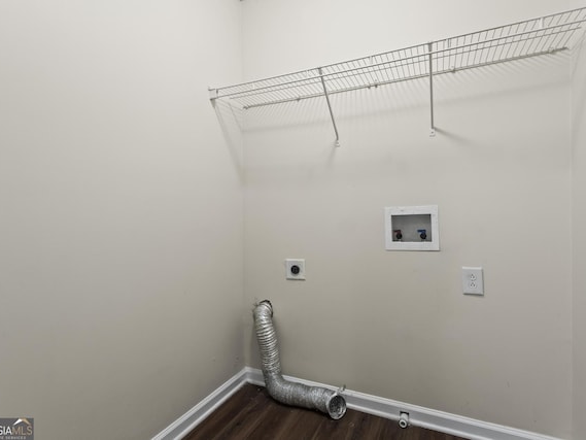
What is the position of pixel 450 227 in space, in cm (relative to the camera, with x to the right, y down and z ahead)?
(75, 3, 138)

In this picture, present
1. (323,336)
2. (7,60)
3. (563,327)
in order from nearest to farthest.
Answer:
(7,60), (563,327), (323,336)

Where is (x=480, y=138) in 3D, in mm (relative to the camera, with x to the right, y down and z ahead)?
(855, -371, 1321)

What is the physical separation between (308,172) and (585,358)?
1.42m

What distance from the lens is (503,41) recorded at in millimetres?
1277

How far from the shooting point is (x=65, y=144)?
3.28 feet

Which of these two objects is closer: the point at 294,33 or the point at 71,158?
the point at 71,158

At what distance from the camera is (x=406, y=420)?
1440 mm

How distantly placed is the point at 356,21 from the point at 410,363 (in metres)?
1.79

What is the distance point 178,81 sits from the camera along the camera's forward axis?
144cm

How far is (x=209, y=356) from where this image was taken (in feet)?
5.26

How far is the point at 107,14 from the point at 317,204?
3.98 feet

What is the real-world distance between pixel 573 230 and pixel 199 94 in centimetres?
182

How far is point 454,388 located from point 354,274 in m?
0.70

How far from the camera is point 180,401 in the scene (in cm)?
142

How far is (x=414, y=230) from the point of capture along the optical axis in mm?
1467

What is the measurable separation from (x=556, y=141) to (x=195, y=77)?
1.69 meters

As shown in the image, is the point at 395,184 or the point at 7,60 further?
the point at 395,184

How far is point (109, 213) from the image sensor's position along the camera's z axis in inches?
44.5

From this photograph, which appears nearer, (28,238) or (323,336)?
(28,238)

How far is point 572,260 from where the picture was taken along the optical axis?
3.91 feet

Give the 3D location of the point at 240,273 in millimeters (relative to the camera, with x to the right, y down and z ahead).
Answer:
(-329, 338, 1856)

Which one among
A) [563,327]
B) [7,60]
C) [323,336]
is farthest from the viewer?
[323,336]
